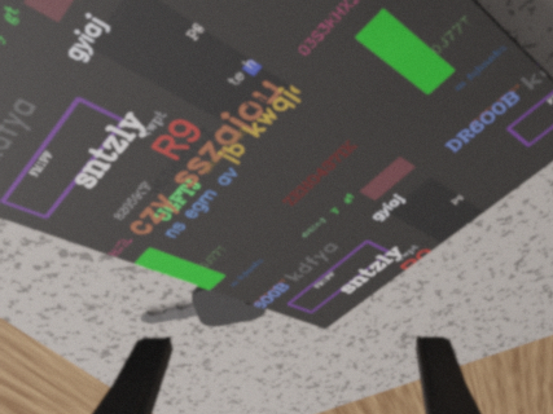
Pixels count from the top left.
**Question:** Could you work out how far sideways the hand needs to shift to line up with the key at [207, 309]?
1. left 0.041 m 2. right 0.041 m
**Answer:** 1. left 0.041 m

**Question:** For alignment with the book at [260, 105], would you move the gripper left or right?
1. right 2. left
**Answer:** 2. left

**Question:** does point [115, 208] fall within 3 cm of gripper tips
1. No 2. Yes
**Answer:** 1. No

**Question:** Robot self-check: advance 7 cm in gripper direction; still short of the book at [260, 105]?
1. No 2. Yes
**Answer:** 1. No

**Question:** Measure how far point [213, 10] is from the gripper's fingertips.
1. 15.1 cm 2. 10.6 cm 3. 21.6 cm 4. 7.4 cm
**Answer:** 4. 7.4 cm

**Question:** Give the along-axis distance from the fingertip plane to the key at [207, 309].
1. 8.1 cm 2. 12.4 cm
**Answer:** 1. 8.1 cm

